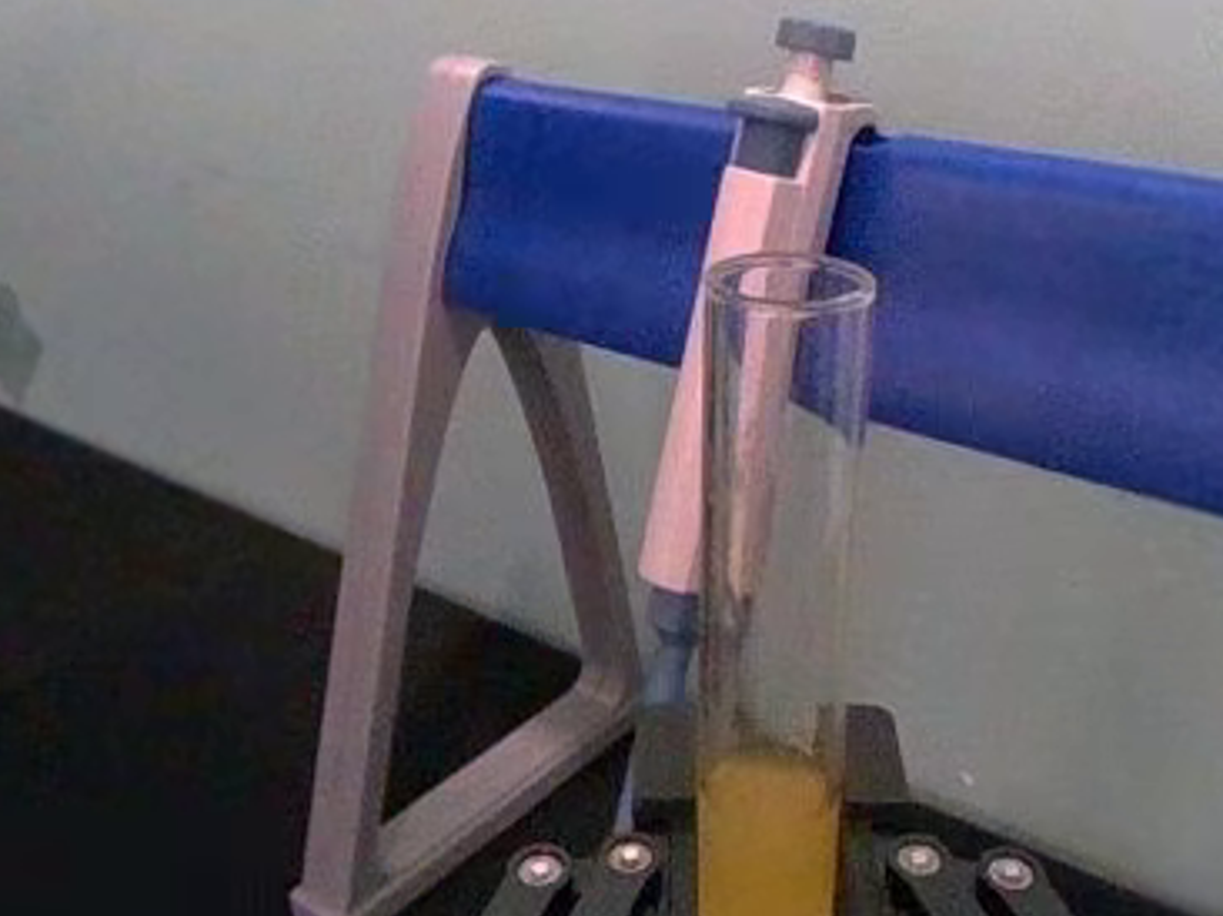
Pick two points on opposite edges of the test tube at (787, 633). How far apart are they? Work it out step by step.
True size ≈ 1.4 cm
Endpoints: (704, 629), (841, 637)
Apparent size = √((841 − 704)² + (637 − 629)²) = 137 px
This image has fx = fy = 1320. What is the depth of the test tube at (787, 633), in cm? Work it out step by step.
Depth = focal length × true size / apparent size = 1320 × 1.4 / 137 = 13.5 cm
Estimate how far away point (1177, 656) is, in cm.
42.4
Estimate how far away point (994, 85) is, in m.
0.41
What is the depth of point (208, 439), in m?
0.71
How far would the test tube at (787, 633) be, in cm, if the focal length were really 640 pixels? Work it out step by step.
Depth = focal length × true size / apparent size = 640 × 1.4 / 137 = 6.5 cm
